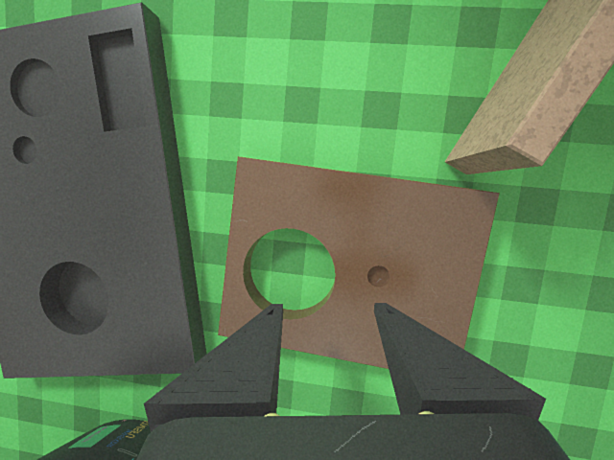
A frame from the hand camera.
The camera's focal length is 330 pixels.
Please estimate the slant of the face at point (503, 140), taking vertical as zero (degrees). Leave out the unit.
1
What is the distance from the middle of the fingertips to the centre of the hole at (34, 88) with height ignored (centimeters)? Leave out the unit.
17.5
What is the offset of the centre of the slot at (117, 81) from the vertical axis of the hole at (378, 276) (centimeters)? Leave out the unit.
15.4
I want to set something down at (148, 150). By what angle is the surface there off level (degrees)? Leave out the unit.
0
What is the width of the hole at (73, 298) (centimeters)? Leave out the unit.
4.0
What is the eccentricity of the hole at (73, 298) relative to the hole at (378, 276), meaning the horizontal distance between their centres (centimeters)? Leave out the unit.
15.8
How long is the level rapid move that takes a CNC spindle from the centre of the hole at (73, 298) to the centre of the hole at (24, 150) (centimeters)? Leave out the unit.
7.9
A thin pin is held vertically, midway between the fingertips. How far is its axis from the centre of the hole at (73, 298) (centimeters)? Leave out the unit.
13.6
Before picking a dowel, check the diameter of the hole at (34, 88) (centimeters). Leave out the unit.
2.7
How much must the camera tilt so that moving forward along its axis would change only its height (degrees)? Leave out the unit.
10
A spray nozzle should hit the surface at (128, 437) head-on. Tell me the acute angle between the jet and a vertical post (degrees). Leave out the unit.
75
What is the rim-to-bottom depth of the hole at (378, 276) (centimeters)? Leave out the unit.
0.3
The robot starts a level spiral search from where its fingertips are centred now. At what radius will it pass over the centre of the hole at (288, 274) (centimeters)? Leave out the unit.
2.2
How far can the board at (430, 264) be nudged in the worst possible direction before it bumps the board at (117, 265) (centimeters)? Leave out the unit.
1.4
